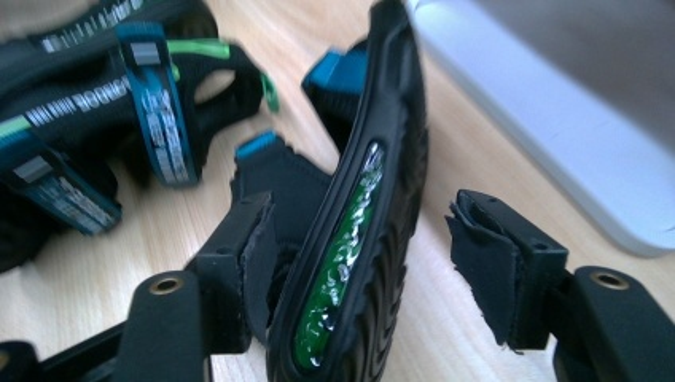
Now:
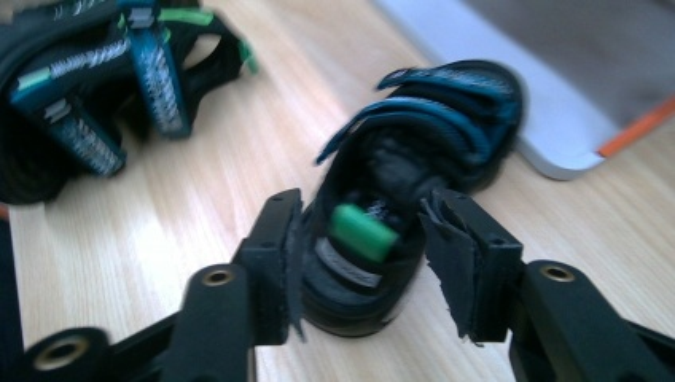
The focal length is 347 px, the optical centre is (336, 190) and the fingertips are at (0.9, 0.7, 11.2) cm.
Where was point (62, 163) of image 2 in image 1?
[43, 220]
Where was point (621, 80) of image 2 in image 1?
out of view
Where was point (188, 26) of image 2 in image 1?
[201, 59]
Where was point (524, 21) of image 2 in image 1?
[593, 66]
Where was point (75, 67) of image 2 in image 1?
[59, 114]
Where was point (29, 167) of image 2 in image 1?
[2, 228]
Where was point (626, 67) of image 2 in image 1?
out of view
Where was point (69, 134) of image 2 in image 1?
[49, 195]
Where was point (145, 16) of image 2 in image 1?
[147, 52]
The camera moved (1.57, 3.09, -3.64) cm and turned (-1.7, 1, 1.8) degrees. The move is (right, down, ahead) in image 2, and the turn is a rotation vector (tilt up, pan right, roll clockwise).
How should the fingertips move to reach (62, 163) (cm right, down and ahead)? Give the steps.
Match in image 1: (43, 220)
Lens distortion: small
With the camera's turn undone = (43, 220) rotated by (1.7, -1, -1.8) degrees = (34, 219)
Disparity in y = 219 - 163 = 56 px
Pixels from centre = 219 - 190 = 29 px
Depth = (focal length × move down - pixels from centre × move ahead) / disparity = (347 × 3.09 - 29 × (-3.64)) / 56 = (1072.23 - (-105.56)) / 56 = 1177.79 / 56 = 21.0 cm
Right of the camera = (x - centre x) × depth / focal length = (62 - 336) × 21.0 / 347 = -16.6 cm
Down from the camera = (y - centre y) × depth / focal length = (163 - 190) × 21.0 / 347 = -1.6 cm
From the fingertips = (right, down, depth) - fingertips = (-16.6, -1.6, 21.0) - (0.9, 0.7, 11.2) = (-17.5, -2.3, 9.8) cm
Would closing now pinch that exact spot? no
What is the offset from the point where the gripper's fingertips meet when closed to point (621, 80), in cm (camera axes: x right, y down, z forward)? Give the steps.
Match in image 1: out of view, so can't triangulate
Estimated depth ≈ 24.7 cm
Right of the camera ≈ 20.5 cm
Down from the camera ≈ -7.9 cm
From the fingertips = (right, down, depth) - fingertips = (20.5, -7.9, 24.7) - (0.9, 0.7, 11.2) = (19.6, -8.6, 13.5) cm
Would closing now pinch that exact spot? no
